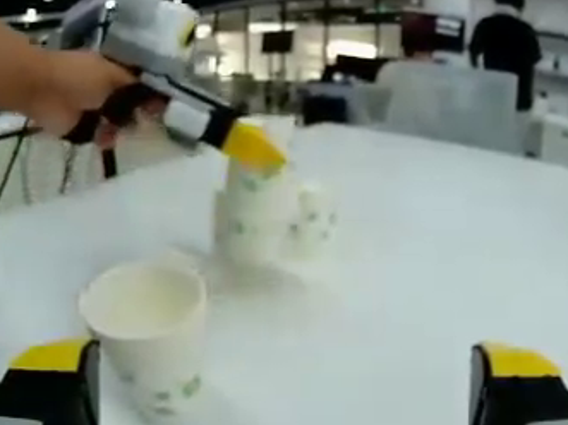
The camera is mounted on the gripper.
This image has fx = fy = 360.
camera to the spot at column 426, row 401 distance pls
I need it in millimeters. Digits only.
224
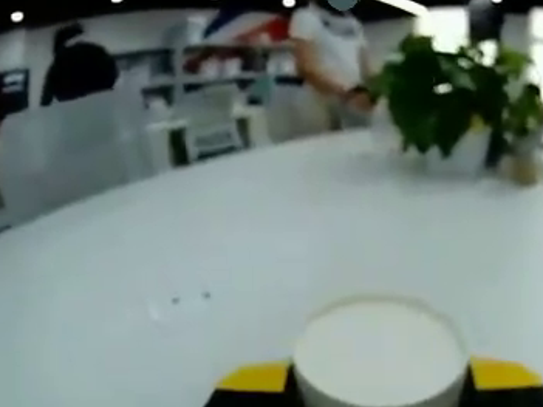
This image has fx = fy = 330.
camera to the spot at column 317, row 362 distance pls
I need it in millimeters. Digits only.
85
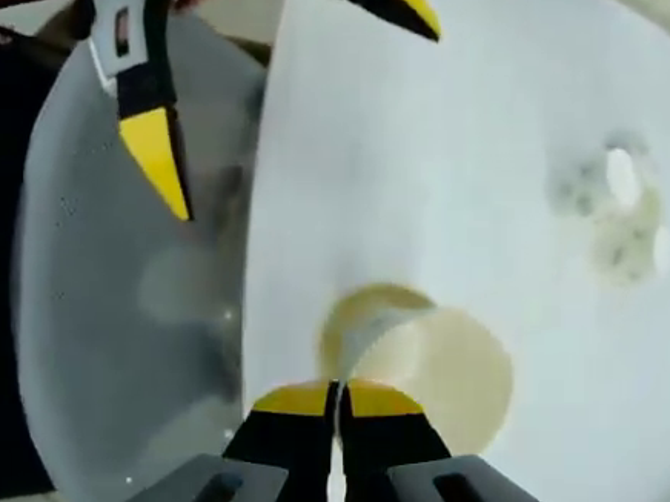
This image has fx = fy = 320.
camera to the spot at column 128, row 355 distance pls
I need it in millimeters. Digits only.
204
